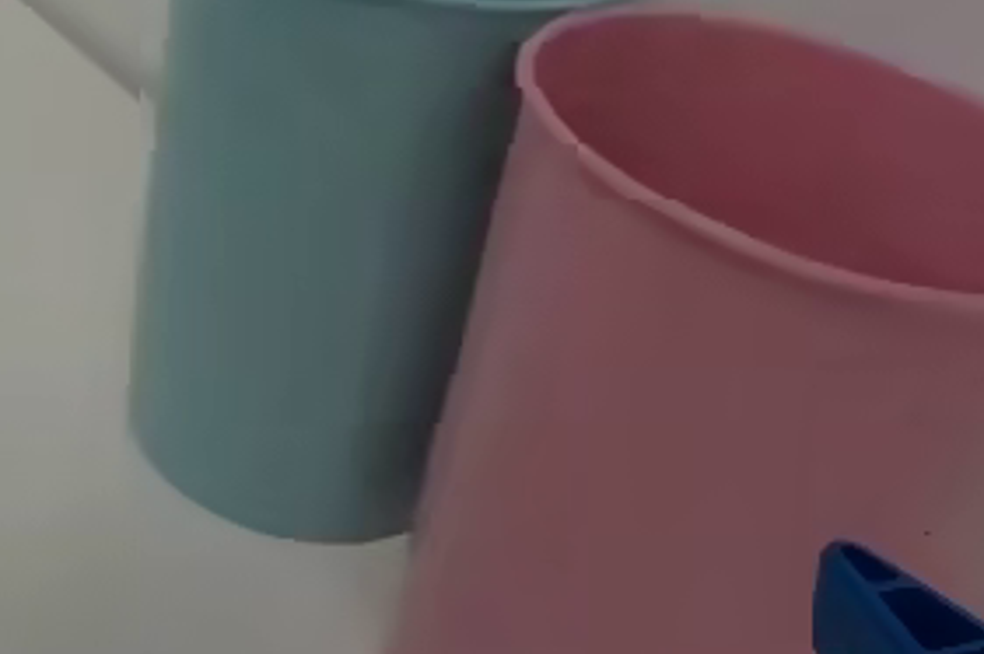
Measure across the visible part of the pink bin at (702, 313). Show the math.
Real span ~ 14.3 cm
Edges: (446, 407), (963, 521)
Apparent span = sqrt((963 - 446)**2 + (521 - 407)**2) = 529 px
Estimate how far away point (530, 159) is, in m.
0.36
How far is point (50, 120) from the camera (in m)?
0.78
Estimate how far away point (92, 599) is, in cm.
47.4
